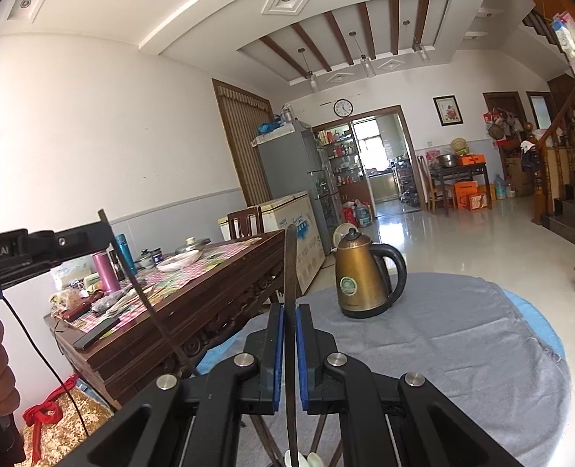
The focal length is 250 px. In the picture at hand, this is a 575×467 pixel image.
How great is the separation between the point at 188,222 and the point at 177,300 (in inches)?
59.69

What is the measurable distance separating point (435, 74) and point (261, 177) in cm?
384.8

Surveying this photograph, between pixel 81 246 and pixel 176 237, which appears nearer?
pixel 81 246

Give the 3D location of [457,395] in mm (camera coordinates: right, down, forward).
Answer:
(288, 268, 280)

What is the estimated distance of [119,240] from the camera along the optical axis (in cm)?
109.4

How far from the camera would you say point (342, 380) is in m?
0.070

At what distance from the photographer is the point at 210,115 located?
2.472 metres

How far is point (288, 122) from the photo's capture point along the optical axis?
3024 mm

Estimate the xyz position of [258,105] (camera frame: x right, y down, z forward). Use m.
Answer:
(-0.450, -2.048, 3.619)

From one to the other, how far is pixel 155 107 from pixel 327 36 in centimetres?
231.9

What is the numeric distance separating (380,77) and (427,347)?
4880mm

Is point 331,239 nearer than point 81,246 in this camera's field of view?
No

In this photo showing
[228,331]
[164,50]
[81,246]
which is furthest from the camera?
[164,50]

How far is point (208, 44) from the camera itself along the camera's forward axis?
198.7 centimetres

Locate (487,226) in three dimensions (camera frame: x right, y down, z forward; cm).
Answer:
(252.6, -11.7, 242.4)

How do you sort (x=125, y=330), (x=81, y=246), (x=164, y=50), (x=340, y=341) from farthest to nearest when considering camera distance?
(x=164, y=50), (x=340, y=341), (x=125, y=330), (x=81, y=246)

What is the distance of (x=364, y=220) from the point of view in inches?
170.69

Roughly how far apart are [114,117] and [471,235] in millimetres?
3658

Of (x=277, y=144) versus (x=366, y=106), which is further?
(x=366, y=106)

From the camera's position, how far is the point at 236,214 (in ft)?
5.923

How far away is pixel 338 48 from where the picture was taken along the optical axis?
283.3 centimetres

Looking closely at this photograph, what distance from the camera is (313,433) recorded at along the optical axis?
319 millimetres

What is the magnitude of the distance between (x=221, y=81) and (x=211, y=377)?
3475 mm
